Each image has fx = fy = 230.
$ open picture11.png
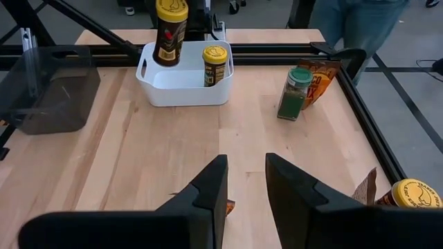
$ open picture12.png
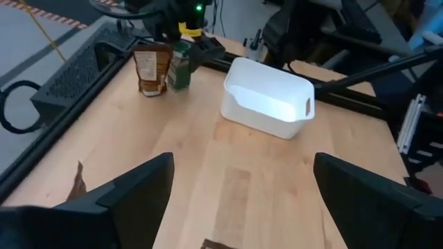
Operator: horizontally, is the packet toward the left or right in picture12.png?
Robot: Left.
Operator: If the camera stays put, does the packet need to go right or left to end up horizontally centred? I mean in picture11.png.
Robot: Left.
